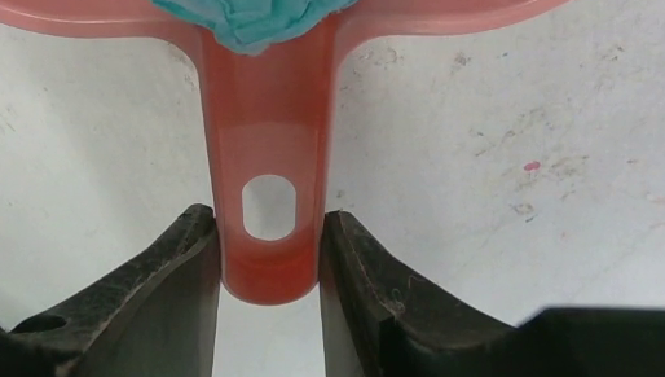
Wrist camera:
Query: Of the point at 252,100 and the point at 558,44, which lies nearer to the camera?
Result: The point at 252,100, it seems.
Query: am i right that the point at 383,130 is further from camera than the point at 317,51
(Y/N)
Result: Y
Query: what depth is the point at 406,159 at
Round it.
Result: Somewhere near 19 cm.
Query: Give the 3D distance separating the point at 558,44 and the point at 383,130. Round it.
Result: approx 6 cm
